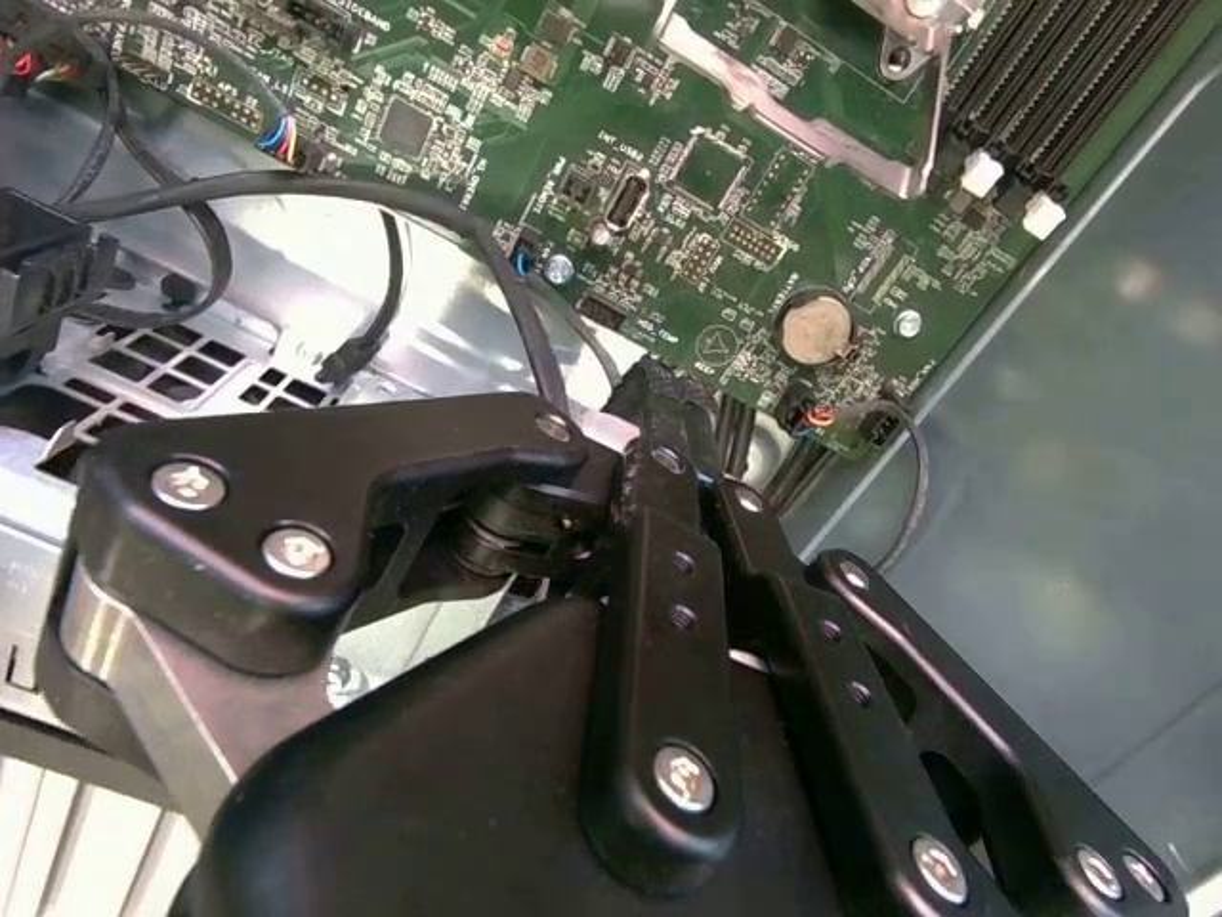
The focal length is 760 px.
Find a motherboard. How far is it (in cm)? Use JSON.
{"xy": [787, 191], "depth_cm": 20.1}
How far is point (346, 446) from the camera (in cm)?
8.7
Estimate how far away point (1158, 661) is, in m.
0.128
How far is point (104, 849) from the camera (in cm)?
35.5
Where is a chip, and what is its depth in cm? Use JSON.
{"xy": [405, 128], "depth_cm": 19.4}
